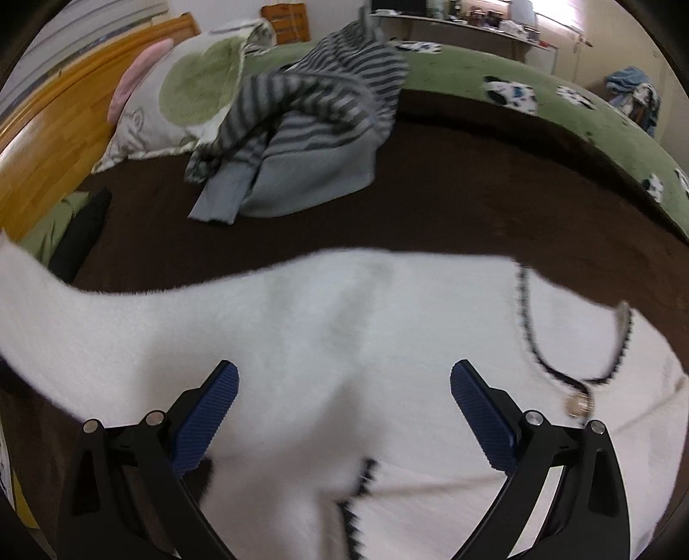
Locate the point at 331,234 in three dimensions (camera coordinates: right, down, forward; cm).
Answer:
(-1.2, -5.3, 26.7)

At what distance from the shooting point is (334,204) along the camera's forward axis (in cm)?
29.3

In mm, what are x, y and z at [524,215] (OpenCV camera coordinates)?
(224, -88, 264)

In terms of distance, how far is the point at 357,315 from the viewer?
0.637 ft

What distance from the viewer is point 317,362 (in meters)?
0.181

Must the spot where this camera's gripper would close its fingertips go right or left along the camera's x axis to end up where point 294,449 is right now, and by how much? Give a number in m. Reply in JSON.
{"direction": "left", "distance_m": 0.033}

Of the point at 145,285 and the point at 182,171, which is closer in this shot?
the point at 145,285

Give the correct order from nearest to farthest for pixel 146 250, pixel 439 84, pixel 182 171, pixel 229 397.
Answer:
1. pixel 229 397
2. pixel 146 250
3. pixel 439 84
4. pixel 182 171

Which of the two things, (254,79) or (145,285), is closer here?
(254,79)

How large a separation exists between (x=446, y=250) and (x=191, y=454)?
0.251 meters

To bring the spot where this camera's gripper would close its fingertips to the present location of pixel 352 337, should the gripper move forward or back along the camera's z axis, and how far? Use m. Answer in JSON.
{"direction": "forward", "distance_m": 0.058}

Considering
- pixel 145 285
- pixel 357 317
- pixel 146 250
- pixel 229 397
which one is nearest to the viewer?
pixel 229 397

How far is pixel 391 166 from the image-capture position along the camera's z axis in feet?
1.077

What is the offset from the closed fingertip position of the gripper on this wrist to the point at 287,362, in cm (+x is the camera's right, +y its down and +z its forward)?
(-4.1, 1.8, 5.3)

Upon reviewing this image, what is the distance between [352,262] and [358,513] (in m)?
0.187

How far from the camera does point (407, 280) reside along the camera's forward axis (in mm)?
204

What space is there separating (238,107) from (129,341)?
270 mm

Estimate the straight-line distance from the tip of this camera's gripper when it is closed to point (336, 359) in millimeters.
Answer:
54

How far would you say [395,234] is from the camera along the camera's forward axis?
10.23 inches

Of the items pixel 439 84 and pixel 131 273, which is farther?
pixel 439 84

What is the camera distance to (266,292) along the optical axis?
0.216 metres

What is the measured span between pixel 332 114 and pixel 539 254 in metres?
0.273

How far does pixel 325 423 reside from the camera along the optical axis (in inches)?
6.18

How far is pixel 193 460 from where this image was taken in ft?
0.199

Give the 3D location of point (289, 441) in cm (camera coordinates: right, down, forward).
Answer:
(-3.5, 10.2, 15.1)

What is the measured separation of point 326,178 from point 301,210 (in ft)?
0.153

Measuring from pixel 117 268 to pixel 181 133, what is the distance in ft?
1.145
